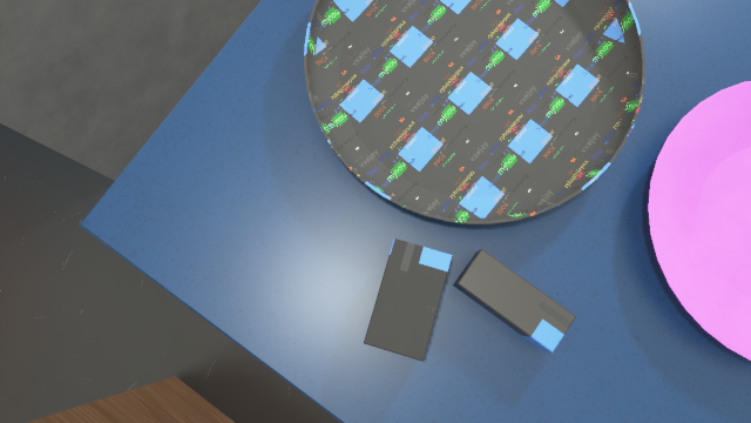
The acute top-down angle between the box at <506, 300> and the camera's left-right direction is 36°.
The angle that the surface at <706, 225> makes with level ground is 0°.
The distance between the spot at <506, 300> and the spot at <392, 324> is 3.3 in.
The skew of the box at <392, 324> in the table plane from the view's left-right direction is 73°.
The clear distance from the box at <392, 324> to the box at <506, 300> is 0.4 in.
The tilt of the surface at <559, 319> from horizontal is 0°.
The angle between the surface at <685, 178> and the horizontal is 25°.
